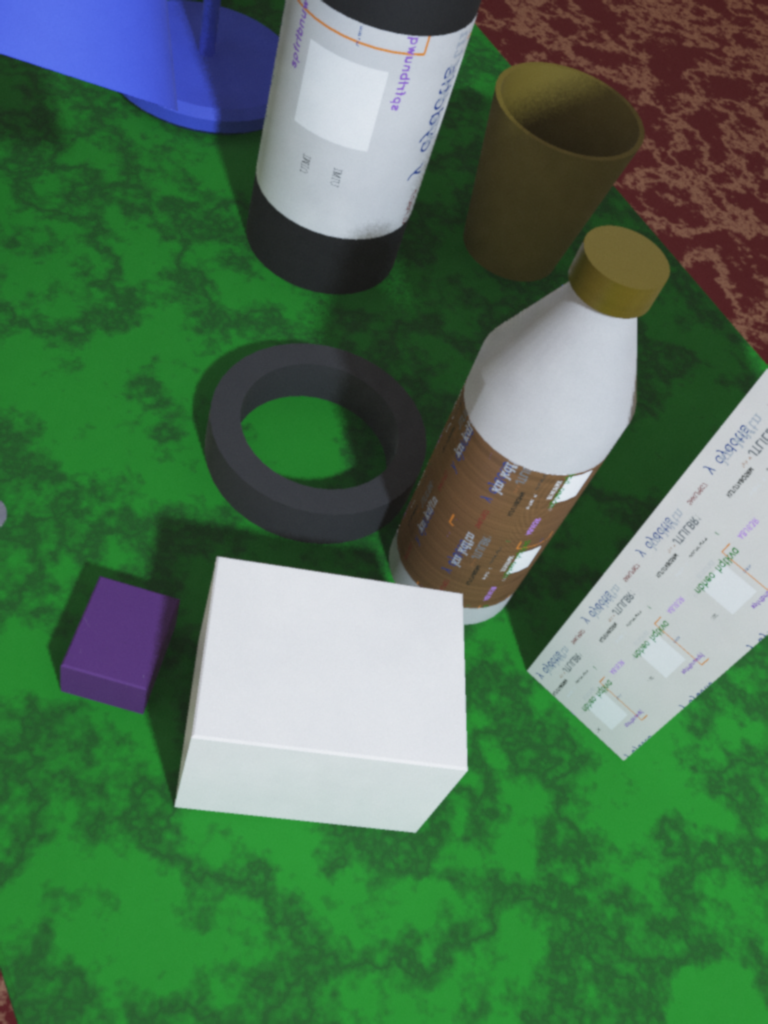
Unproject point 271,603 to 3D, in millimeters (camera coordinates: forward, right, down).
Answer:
(370, -41, 33)

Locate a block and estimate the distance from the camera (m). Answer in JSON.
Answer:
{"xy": [119, 645], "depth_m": 0.394}

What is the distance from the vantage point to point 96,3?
0.31 m

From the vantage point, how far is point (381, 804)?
1.246 feet

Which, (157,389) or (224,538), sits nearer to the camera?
(224,538)

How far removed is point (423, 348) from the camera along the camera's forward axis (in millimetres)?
564

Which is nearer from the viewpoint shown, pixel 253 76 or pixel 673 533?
pixel 673 533

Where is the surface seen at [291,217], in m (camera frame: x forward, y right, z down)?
(0.536, -0.048, -0.154)

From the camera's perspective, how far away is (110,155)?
592mm

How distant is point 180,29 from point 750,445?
0.50 metres

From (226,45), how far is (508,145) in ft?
0.73

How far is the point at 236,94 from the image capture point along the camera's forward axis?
2.052 feet

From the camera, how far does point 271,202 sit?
54.0 centimetres

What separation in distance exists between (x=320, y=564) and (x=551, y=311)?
172mm

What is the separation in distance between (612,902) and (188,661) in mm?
197

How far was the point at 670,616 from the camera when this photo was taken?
38.1 centimetres

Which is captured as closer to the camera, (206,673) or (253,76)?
(206,673)

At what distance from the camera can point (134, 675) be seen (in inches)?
15.30
